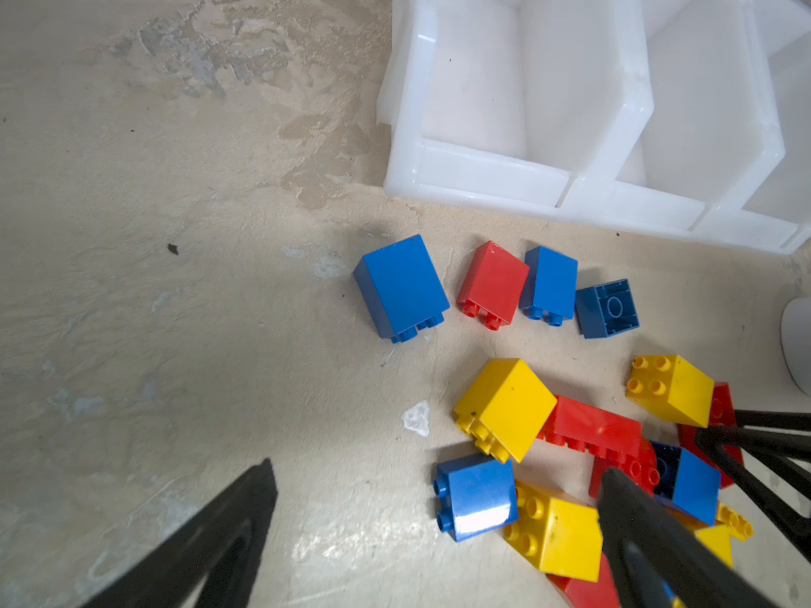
**To approach the small blue brick located at 604,302 from the side away from the blue lego located at 395,273, do I come in from the left or right, in the camera view?**
Right.

**Would the small blue brick located at 604,302 survive a crop that discards the left half of the image?**
Yes.

